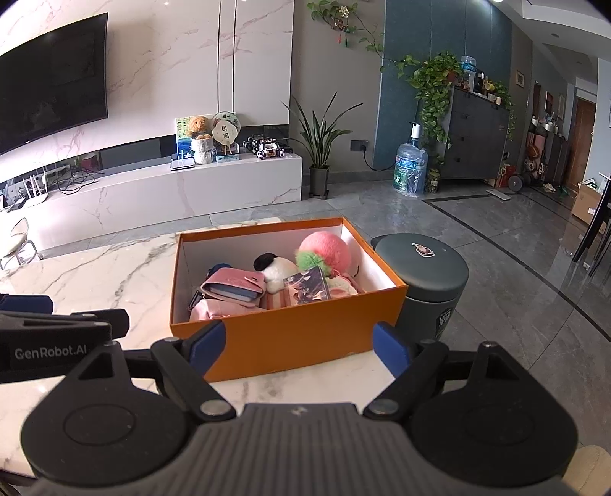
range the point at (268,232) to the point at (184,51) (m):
1.6
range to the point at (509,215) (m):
2.0
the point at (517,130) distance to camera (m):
2.9
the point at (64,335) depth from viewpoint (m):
0.1
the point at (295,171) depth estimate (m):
1.8
